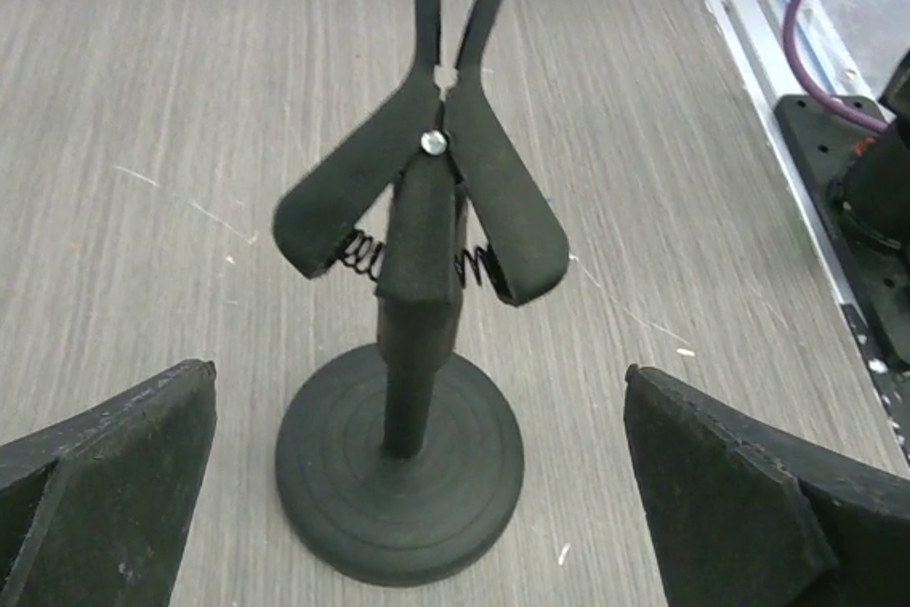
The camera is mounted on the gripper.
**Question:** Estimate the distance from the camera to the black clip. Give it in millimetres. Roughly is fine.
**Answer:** 115 mm

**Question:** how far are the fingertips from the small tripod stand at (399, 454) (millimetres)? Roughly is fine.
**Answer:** 149 mm

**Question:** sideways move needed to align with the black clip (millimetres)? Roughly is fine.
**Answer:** right by 2 mm

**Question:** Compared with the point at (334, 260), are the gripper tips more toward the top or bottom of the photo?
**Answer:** bottom

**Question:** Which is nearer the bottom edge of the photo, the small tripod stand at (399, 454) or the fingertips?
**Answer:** the small tripod stand at (399, 454)

